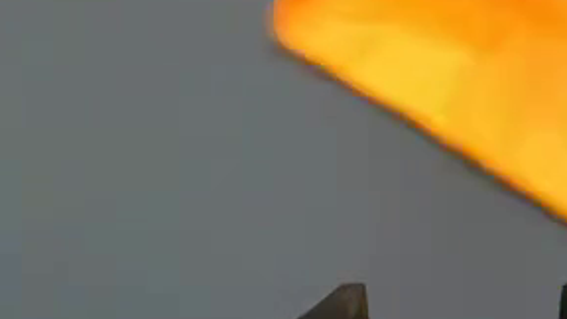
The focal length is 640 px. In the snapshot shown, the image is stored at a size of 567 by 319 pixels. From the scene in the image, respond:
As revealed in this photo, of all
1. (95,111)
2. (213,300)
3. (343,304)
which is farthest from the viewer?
(95,111)

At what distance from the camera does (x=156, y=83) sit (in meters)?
0.358

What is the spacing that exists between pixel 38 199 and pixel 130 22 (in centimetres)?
16.2

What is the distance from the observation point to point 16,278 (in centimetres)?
24.2

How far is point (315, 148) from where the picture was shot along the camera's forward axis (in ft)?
1.065

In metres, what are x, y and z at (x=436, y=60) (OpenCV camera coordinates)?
(0.094, -0.061, 0.388)

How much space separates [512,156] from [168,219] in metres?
0.177

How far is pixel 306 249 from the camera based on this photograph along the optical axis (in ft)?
0.872

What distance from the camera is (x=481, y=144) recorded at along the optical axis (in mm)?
331

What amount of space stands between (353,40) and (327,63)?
0.095ft

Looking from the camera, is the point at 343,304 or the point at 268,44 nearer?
the point at 343,304

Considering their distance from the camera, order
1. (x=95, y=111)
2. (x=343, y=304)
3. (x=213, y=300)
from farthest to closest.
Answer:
(x=95, y=111) → (x=213, y=300) → (x=343, y=304)

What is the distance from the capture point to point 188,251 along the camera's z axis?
25.9cm

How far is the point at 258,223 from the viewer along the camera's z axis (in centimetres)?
27.6

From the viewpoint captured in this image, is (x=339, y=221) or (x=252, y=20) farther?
(x=252, y=20)

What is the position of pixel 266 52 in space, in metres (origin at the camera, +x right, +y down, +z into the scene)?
(-0.008, -0.064, 0.398)

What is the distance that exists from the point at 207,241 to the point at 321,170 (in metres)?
0.073

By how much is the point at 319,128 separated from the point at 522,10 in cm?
19.0

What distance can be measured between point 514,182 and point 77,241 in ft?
0.665

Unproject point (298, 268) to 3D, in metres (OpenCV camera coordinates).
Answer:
(0.007, 0.044, 0.257)

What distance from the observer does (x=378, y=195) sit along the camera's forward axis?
29.8 centimetres

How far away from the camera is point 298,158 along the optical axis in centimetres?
31.8

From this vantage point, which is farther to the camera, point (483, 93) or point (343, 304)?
point (483, 93)
